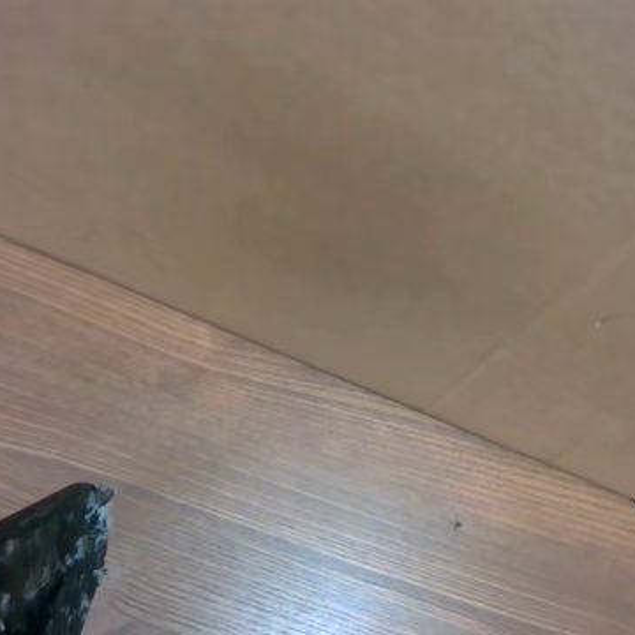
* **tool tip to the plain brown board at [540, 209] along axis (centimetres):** 28.2
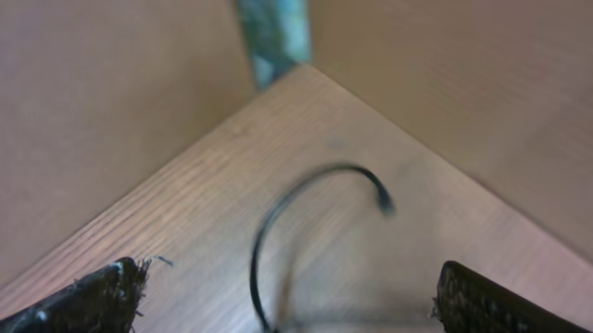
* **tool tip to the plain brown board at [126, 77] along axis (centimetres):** 16.0
